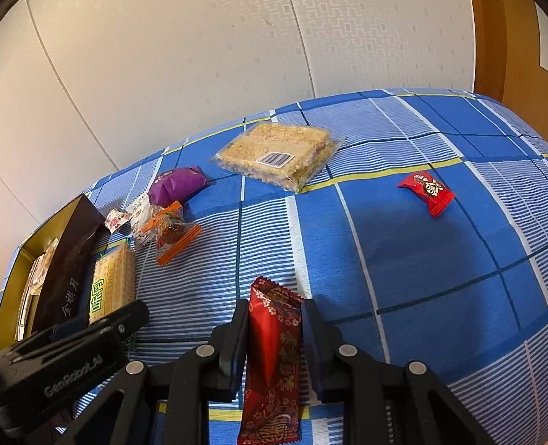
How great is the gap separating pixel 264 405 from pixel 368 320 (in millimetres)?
71

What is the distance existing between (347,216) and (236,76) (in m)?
0.290

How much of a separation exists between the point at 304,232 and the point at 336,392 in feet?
0.372

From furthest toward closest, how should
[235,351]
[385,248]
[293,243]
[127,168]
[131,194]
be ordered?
[127,168] → [131,194] → [293,243] → [385,248] → [235,351]

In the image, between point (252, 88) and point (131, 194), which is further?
point (252, 88)

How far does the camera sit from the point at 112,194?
304mm

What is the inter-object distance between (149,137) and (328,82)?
0.320 m

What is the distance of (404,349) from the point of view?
96 mm

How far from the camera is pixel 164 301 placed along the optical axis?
0.508ft

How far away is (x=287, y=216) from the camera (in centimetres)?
17.7

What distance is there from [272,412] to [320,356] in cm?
4.0

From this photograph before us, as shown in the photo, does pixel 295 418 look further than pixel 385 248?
No

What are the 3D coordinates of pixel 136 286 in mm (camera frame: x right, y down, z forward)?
(-118, 53, 171)

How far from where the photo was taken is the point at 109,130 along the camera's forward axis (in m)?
0.331

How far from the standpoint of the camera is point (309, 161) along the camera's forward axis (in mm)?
190

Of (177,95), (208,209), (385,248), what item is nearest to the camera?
(385,248)

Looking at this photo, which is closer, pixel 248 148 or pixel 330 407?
pixel 330 407

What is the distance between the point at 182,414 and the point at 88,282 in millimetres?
235

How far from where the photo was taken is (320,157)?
0.652 feet

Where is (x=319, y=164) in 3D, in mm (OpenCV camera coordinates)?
(40, -51, 200)

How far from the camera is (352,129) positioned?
0.773 feet

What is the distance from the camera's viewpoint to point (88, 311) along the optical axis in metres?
0.167

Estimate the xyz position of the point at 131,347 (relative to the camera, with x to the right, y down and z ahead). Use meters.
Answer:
(-0.107, 0.091, 0.132)
